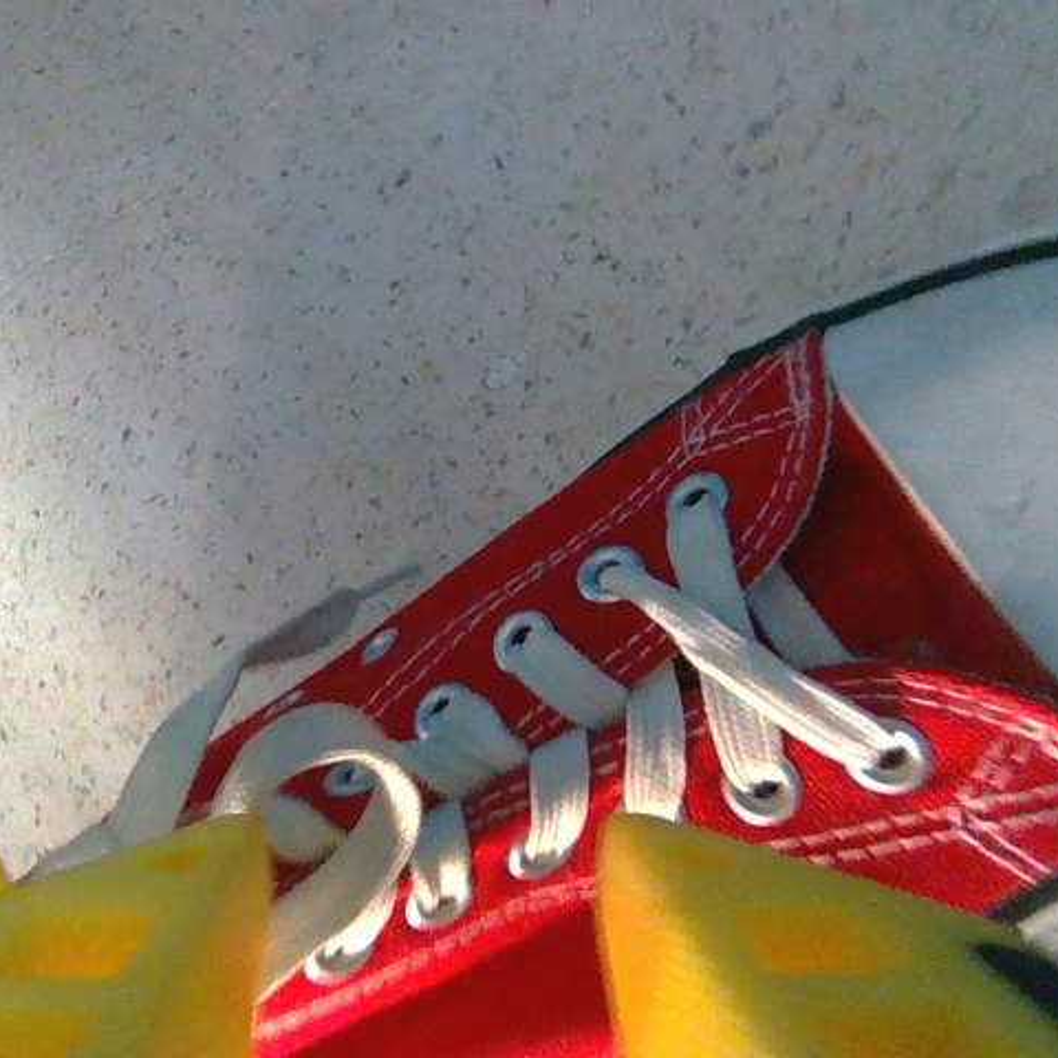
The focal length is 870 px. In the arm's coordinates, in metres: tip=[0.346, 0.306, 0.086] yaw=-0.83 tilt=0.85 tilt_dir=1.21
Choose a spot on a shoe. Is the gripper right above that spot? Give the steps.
Shoe: pixel (807, 627)
Spot straight below the gripper: (518, 844)
Error right in the image ~ 0.038 m
Error up in the image ~ 0.028 m
Image right, in the arm's axes = (cos(yaw), sin(yaw)) = (cos(-0.83), sin(-0.83)) = (0.675, -0.738)
Image up, in the arm's axes = (-sin(yaw), cos(yaw)) = (0.738, 0.675)
Move = error right * image right + error up * image up = 0.038 * (0.675, -0.738) + 0.028 * (0.738, 0.675) = (0.046, -0.009) m
New position = tip + move = (0.346, 0.306) + (0.046, -0.009) = (0.392, 0.297) m
Distance to move = sqrt(0.046**2 + (-0.009)**2) = 0.047 m
Lined up (within 0.02 m)? 0.047 >= 0.02, so no
